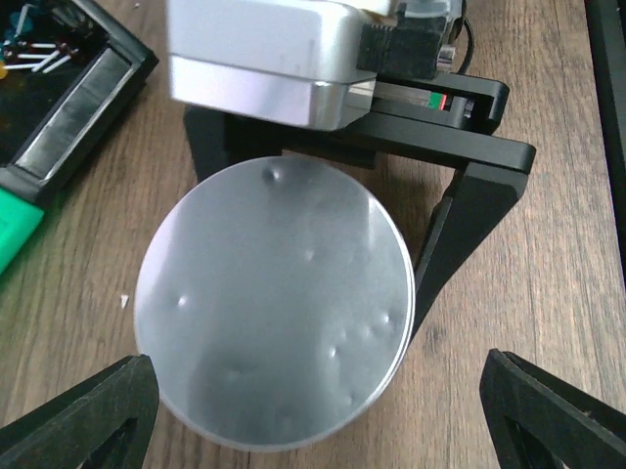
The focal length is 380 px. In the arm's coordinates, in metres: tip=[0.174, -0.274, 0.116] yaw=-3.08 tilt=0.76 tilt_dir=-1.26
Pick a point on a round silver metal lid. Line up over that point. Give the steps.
Round silver metal lid: pixel (275, 298)
Spot straight below the gripper: (328, 375)
Error right in the picture ≈ -0.016 m
Error up in the picture ≈ 0.021 m
Picture right, in the arm's axes = (cos(yaw), sin(yaw)) = (cos(-3.08), sin(-3.08)) = (-0.998, -0.062)
Picture up, in the arm's axes = (-sin(yaw), cos(yaw)) = (0.062, -0.998)
Move = error right × picture right + error up × picture up = -0.016 × (-0.998, -0.062) + 0.021 × (0.062, -0.998) = (0.017, -0.020) m
New position = tip + move = (0.174, -0.274) + (0.017, -0.020) = (0.191, -0.294) m
Distance to move = √(0.017² + (-0.020)²) = 0.026 m
Lined up before moving (within 0.02 m)? 0.026 ≥ 0.02, so no
